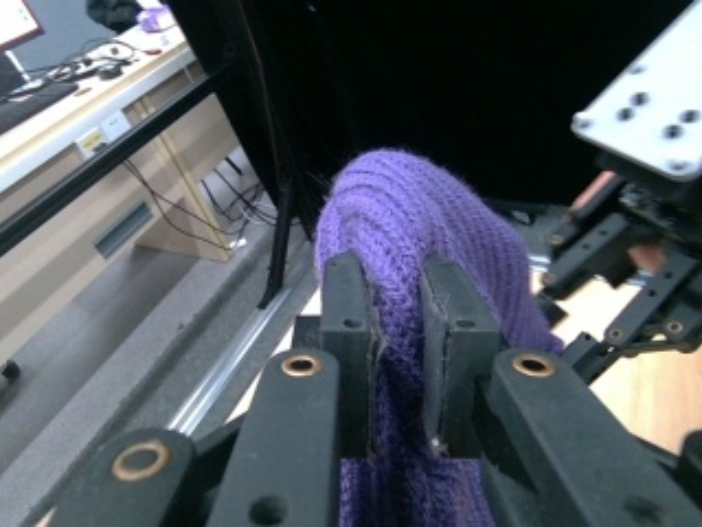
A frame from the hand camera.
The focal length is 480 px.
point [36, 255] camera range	121.4 cm
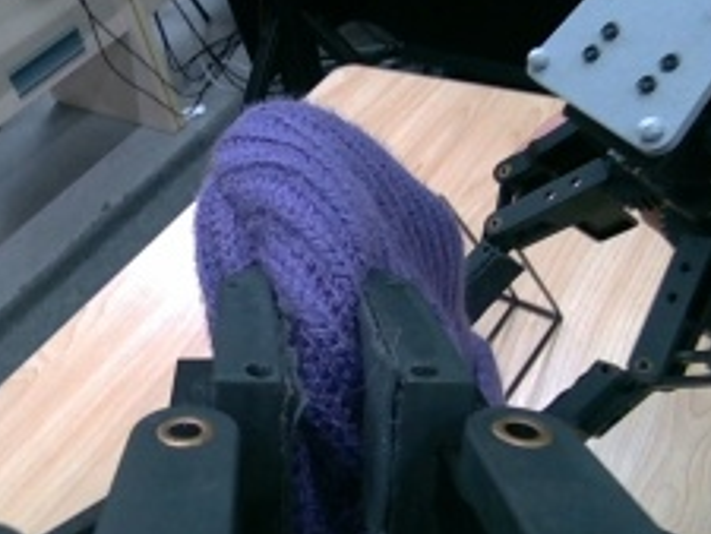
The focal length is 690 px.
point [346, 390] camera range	9.3 cm
